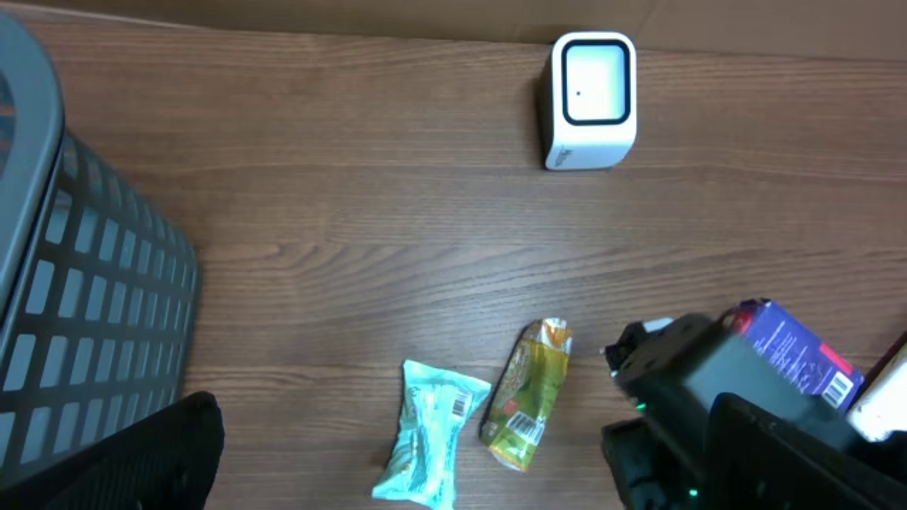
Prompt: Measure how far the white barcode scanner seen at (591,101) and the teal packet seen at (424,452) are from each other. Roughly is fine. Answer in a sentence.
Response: The distance separating the white barcode scanner and the teal packet seen at (424,452) is roughly 15 inches.

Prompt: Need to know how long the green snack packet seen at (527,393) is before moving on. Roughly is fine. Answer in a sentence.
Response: Tip to tip, the green snack packet seen at (527,393) measures about 5 inches.

